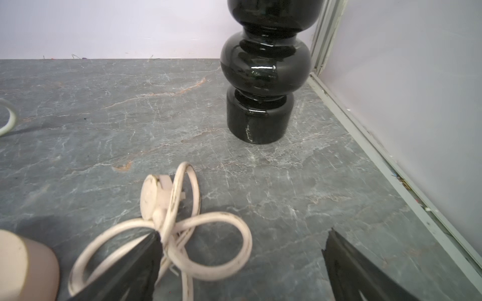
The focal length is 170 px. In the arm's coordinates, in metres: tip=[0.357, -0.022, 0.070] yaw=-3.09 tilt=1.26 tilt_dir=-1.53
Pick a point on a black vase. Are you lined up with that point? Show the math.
Black vase: pixel (263, 65)
Where the gripper would land, going straight down: (239, 270)
Gap right in the image ≈ 0.017 m
Gap up in the image ≈ 0.138 m
Image right, in the arm's axes = (cos(yaw), sin(yaw)) = (cos(-3.09), sin(-3.09)) = (-0.999, -0.052)
Image up, in the arm's axes = (-sin(yaw), cos(yaw)) = (0.052, -0.999)
Move = gap right · image right + gap up · image up = 0.017 · (-0.999, -0.052) + 0.138 · (0.052, -0.999) = (-0.010, -0.139) m
Goal = tip + move = (0.357, -0.022) + (-0.010, -0.139) = (0.347, -0.161) m
Length of the move = √((-0.010)² + (-0.139)²) = 0.139 m
Lined up (within 0.02 m)? 0.139 ≥ 0.02, so no
